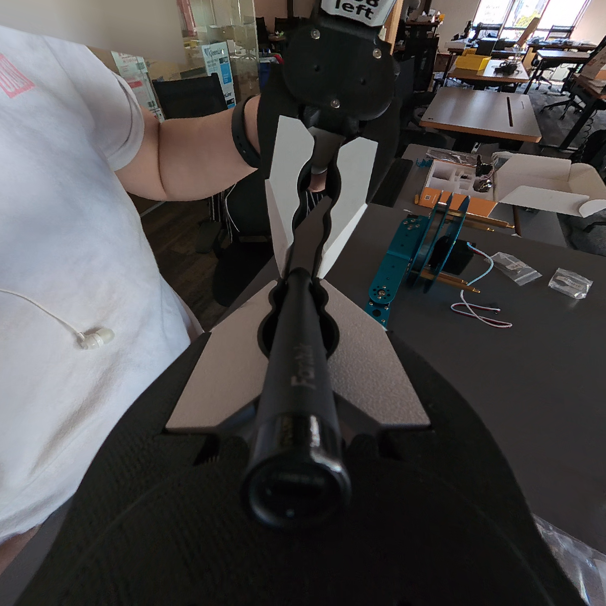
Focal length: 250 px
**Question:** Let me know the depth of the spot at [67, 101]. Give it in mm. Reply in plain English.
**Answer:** The spot at [67, 101] lies at roughly 214 millimeters from the camera.

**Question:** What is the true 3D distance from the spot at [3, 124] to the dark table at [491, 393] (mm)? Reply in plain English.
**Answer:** The Euclidean distance from the spot at [3, 124] to the dark table at [491, 393] measures 443 millimeters.

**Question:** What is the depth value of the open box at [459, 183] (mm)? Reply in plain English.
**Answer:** The distance between the lens and the open box at [459, 183] is 1171 millimeters.

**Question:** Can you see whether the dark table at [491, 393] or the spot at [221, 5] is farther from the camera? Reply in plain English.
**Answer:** Given the dark table at [491, 393] and the spot at [221, 5], the farther one from the lens is the spot at [221, 5].

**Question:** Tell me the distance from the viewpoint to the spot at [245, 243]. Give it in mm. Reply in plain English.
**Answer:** The spot at [245, 243] has a depth from the camera of 1383 millimeters.

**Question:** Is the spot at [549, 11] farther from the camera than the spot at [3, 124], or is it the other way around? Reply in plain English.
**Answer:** Of the two, the spot at [549, 11] and the spot at [3, 124], the farther is the spot at [549, 11].

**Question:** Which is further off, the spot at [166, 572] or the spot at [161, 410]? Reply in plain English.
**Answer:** In this photo, of the spot at [166, 572] and the spot at [161, 410], the more distant one is the spot at [161, 410].

